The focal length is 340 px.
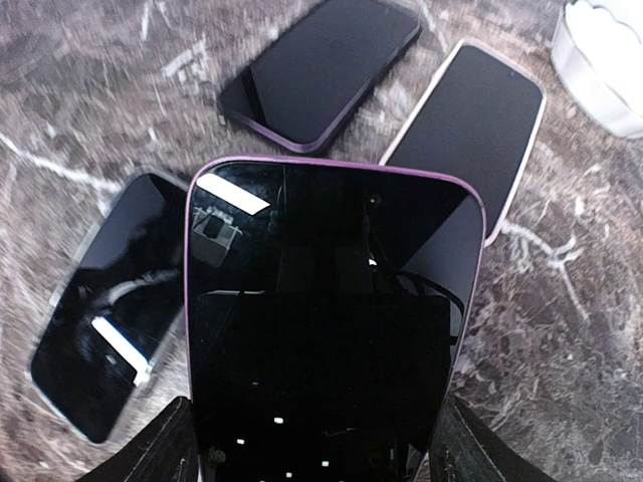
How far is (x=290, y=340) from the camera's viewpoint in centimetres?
8.4

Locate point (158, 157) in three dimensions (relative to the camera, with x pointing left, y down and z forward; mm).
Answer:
(93, -51, 189)

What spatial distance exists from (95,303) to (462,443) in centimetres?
17.4

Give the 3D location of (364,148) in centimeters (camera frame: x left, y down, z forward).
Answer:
(-3.0, -5.4, 19.2)

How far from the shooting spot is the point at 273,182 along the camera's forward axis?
8.1 centimetres

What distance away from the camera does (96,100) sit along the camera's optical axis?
7.94 inches

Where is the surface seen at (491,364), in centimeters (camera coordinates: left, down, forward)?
(-9.7, 6.6, 16.1)

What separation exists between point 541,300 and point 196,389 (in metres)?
0.19

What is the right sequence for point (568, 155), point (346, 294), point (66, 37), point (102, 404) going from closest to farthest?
point (346, 294) < point (102, 404) < point (568, 155) < point (66, 37)

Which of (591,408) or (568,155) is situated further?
(568,155)

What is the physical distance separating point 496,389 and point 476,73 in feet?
0.65

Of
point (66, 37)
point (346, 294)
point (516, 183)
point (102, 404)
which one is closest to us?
point (346, 294)

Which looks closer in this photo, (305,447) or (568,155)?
(305,447)

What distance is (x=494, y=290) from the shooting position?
17.2 cm

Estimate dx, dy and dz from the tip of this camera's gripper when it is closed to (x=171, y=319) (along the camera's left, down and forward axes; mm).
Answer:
(68, -14, 60)

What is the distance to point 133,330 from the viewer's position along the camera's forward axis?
0.15m

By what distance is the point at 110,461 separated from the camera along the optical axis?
0.06 meters

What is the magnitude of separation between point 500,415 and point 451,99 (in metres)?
0.19

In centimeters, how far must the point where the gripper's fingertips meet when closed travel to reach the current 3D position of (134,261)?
12.1

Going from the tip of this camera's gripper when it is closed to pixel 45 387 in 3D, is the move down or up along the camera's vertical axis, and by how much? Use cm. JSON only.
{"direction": "down", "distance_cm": 3.0}

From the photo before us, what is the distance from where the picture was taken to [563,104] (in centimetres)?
20.8

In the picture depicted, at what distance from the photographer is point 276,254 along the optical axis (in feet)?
0.27

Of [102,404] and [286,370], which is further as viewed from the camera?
[102,404]

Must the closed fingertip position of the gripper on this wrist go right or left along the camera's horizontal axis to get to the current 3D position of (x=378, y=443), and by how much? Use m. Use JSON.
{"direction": "right", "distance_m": 0.019}

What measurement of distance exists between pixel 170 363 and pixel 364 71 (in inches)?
7.85

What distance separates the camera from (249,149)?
0.626ft
